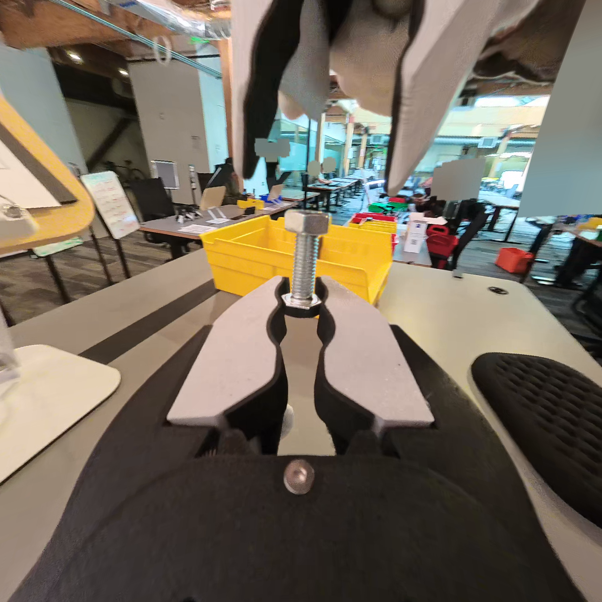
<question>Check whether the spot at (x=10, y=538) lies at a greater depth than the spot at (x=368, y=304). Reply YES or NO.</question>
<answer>YES</answer>
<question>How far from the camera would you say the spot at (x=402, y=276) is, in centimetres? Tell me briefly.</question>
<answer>57.3 cm or so.</answer>
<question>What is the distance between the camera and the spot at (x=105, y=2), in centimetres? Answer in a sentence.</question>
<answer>That's 368.5 cm.</answer>
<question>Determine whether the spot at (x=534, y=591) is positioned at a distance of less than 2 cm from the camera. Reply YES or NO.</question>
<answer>NO</answer>
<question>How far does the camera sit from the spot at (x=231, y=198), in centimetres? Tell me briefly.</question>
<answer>Around 365.1 cm.</answer>
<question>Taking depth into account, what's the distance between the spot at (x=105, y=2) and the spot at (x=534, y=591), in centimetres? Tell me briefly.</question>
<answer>Just about 640.0 cm.</answer>
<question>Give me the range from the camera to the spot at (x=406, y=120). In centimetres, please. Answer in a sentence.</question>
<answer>The spot at (x=406, y=120) sits about 6.4 cm away.</answer>
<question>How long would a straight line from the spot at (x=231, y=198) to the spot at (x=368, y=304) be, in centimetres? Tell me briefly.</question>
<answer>Estimated: 398.1 cm.</answer>
